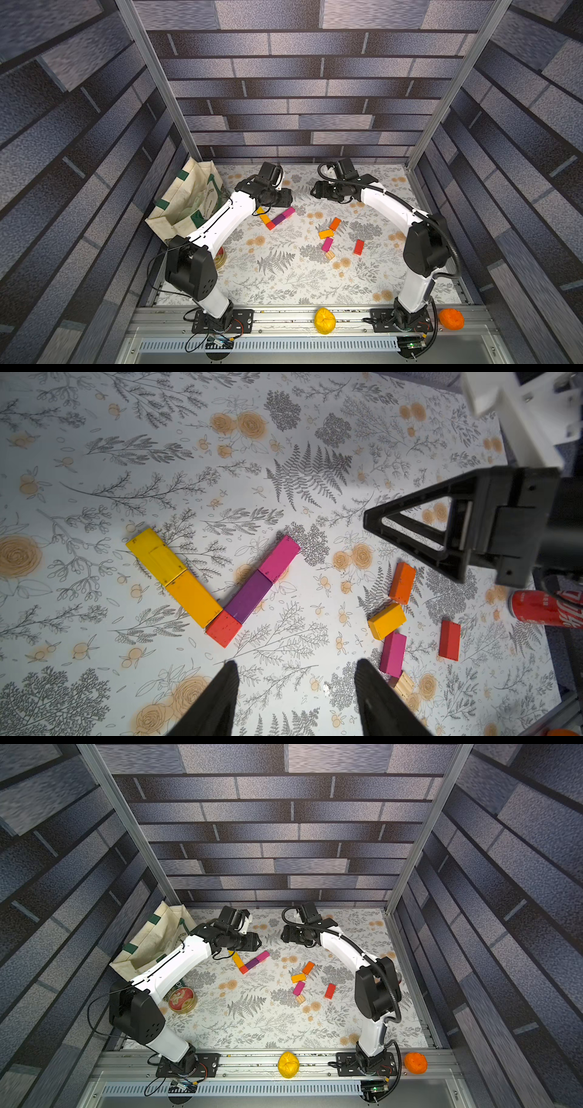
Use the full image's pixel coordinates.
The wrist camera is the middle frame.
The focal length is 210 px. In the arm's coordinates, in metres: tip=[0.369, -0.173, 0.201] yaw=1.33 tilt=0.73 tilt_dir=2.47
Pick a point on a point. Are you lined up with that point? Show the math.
Point: pixel (224, 629)
Going straight down, the gripper lands at: (246, 623)
Offset right in the image ≈ -0.025 m
Offset up in the image ≈ -0.006 m
Image right, in the arm's axes = (cos(yaw), sin(yaw)) = (cos(1.33), sin(1.33)) = (0.238, 0.971)
Image up, in the arm's axes = (-sin(yaw), cos(yaw)) = (-0.971, 0.238)
Move = offset right * image right + offset up * image up = -0.025 * (0.238, 0.971) + (-0.006) * (-0.971, 0.238) = (0.000, -0.026) m
New position = tip + move = (0.369, -0.173) + (0.000, -0.026) = (0.369, -0.199) m
Length of the move = sqrt(0.000^2 + (-0.026)^2) = 0.026 m
Lined up (within 0.02 m)? 0.026 >= 0.02, so no
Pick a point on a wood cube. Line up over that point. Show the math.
Wood cube: pixel (403, 685)
Going straight down, the gripper lands at: (246, 623)
Offset right in the image ≈ 0.245 m
Offset up in the image ≈ -0.099 m
Image right, in the arm's axes = (cos(yaw), sin(yaw)) = (cos(1.33), sin(1.33)) = (0.238, 0.971)
Image up, in the arm's axes = (-sin(yaw), cos(yaw)) = (-0.971, 0.238)
Move = offset right * image right + offset up * image up = 0.245 * (0.238, 0.971) + (-0.099) * (-0.971, 0.238) = (0.154, 0.214) m
New position = tip + move = (0.369, -0.173) + (0.154, 0.214) = (0.523, 0.041) m
Length of the move = sqrt(0.154^2 + 0.214^2) = 0.264 m
Lined up to begin with (within 0.02 m)? 0.264 >= 0.02, so no
